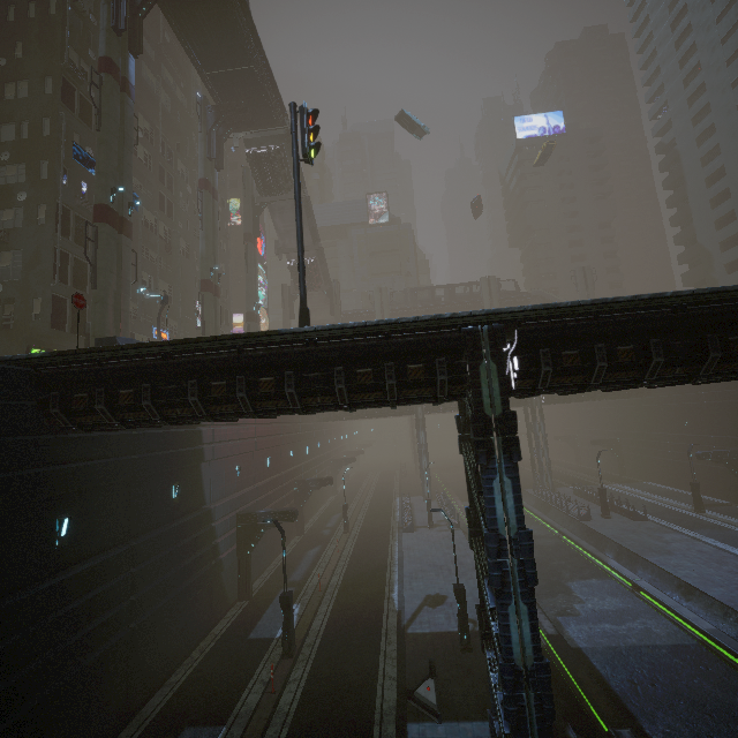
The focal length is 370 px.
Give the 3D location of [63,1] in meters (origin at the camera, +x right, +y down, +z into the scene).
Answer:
(-20.46, -24.63, 24.75)

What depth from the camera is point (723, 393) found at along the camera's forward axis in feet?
108

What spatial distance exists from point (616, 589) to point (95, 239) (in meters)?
34.8

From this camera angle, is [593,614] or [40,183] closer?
[593,614]

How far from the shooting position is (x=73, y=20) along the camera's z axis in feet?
83.9

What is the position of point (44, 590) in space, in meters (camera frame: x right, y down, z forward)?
(-8.99, 6.15, 10.22)

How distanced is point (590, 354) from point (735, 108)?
198 ft

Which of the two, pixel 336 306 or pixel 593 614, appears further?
pixel 336 306

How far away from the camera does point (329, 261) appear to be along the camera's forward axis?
78188mm

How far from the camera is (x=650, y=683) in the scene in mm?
14258

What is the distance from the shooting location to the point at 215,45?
2745cm

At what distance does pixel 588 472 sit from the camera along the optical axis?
53.7 metres

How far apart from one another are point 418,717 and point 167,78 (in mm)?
55809

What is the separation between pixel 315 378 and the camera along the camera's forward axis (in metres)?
9.86

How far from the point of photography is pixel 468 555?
84.3 feet

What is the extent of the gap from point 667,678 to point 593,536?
15423mm

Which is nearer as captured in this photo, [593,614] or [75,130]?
[593,614]

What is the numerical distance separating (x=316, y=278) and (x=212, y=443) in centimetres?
3431

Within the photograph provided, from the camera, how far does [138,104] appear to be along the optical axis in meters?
36.8

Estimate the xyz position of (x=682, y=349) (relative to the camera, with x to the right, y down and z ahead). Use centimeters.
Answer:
(780, -47, 920)

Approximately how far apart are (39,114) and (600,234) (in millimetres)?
81025

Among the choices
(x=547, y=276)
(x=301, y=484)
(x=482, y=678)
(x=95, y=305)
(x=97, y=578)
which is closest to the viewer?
(x=97, y=578)

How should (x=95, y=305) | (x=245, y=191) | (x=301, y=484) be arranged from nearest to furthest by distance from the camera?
(x=95, y=305) → (x=301, y=484) → (x=245, y=191)
